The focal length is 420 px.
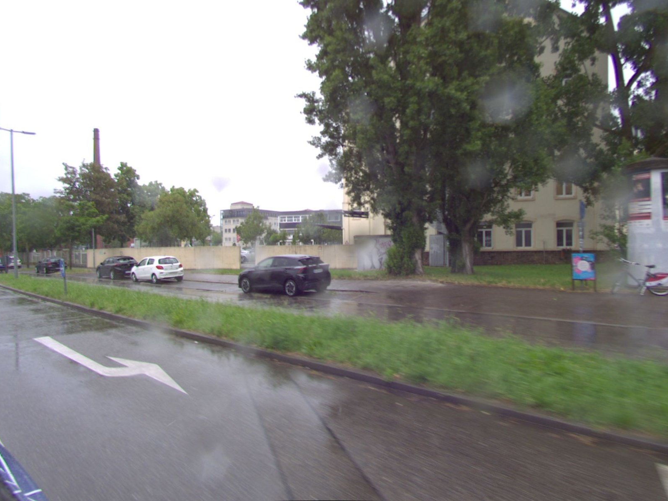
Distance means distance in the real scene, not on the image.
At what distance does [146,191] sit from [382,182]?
171 ft

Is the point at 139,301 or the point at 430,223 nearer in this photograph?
the point at 139,301

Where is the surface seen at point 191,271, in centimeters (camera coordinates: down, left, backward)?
(169, 1171, -3420)

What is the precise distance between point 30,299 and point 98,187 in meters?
40.9

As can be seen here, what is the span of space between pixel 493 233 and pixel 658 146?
1263cm

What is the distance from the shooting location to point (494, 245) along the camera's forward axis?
3239 cm

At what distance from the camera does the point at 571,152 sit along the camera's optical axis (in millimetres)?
23146

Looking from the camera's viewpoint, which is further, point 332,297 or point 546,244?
point 546,244

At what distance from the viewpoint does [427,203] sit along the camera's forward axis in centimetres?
1696

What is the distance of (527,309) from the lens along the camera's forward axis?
35.6 ft

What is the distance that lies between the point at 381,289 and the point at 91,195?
44922 mm

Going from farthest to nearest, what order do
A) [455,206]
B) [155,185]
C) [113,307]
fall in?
1. [155,185]
2. [455,206]
3. [113,307]

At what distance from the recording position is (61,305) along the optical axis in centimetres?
1268

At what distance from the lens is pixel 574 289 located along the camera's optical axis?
14.1m

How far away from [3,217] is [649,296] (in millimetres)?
65104

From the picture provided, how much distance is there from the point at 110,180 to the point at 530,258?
4729 centimetres

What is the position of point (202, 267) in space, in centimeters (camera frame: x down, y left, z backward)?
(136, 1077, -3402)

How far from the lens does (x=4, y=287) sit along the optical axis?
2011 centimetres

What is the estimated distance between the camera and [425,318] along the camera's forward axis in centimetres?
1847

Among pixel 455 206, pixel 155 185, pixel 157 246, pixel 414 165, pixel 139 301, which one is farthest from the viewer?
pixel 155 185

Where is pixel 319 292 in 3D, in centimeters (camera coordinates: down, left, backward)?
(164, 56, -1652)

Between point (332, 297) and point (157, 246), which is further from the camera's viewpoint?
point (157, 246)

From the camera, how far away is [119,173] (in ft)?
188
